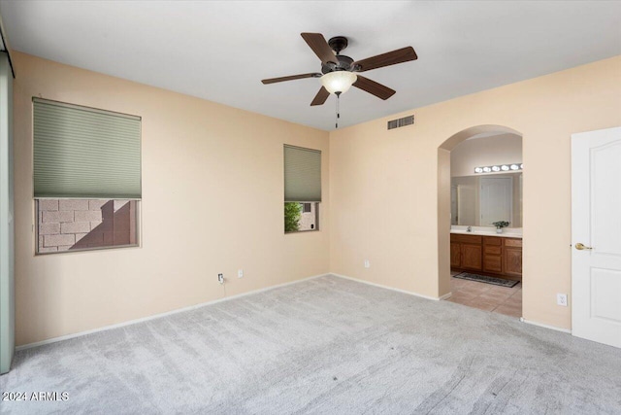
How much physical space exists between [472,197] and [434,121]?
2688mm

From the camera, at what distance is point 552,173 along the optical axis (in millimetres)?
3225

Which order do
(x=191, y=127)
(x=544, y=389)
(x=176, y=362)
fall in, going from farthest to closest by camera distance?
(x=191, y=127), (x=176, y=362), (x=544, y=389)

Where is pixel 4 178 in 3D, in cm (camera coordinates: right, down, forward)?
(-242, -23, 236)

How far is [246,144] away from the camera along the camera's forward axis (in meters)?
4.49

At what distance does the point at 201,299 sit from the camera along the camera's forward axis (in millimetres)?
3994

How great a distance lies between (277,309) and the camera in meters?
3.86

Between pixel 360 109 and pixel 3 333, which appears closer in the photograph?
pixel 3 333

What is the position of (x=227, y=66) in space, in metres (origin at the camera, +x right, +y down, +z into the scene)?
(-0.85, -1.45, 3.07)

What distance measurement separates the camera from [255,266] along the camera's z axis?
15.0 feet

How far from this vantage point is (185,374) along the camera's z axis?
7.82ft

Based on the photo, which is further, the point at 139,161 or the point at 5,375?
the point at 139,161

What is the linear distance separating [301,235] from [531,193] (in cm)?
333

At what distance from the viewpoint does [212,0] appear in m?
2.10

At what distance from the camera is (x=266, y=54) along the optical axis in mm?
2824

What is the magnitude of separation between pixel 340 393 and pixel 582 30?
11.3 feet

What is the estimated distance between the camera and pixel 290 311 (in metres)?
3.78

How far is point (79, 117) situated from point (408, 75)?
3520mm

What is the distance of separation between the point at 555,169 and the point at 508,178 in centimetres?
265

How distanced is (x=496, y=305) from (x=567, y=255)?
118 cm

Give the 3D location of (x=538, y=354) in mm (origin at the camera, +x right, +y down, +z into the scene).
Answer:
(2030, 1307, 2658)

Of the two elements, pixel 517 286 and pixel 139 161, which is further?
pixel 517 286

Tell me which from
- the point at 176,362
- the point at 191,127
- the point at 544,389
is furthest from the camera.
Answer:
the point at 191,127
